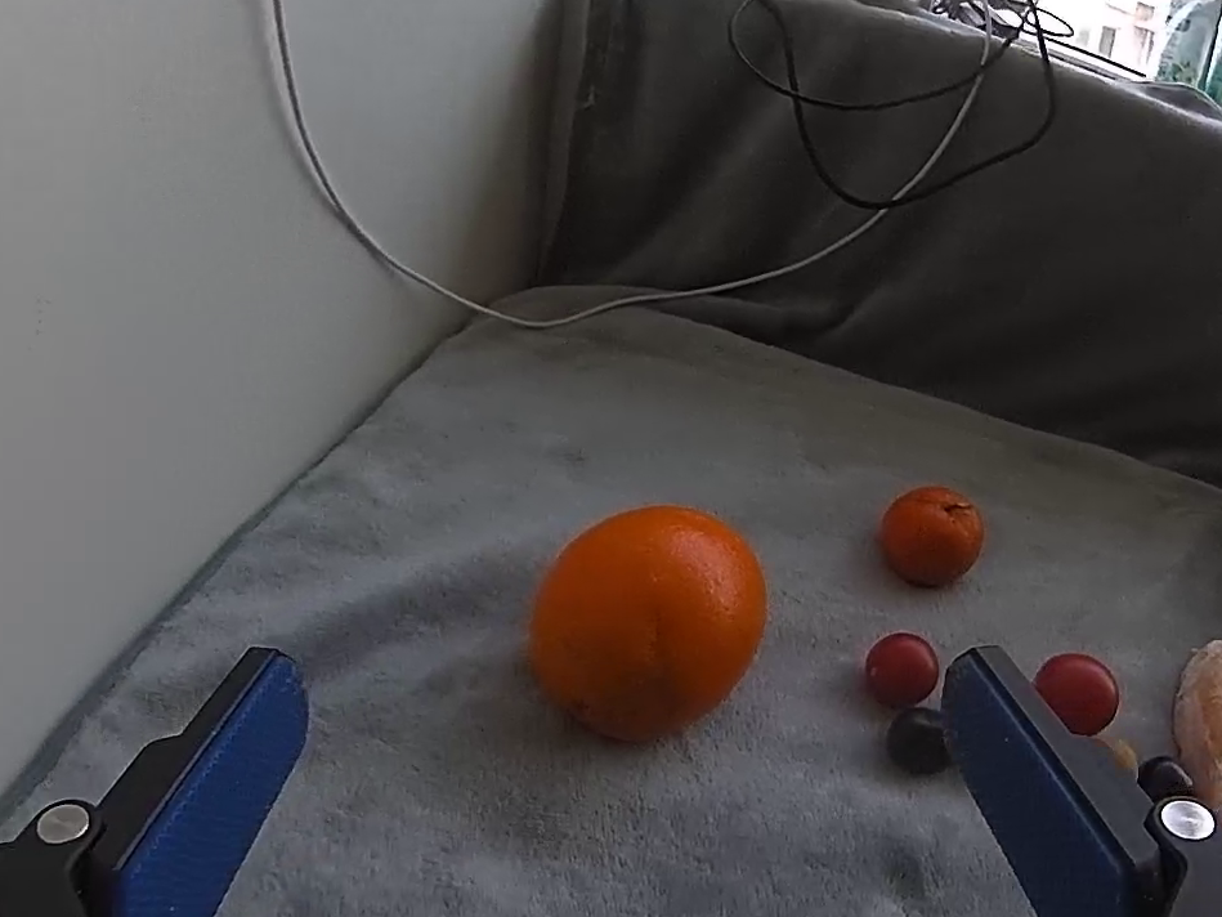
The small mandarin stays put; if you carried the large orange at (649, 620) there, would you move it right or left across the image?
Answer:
right
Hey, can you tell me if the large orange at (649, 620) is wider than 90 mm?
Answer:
no
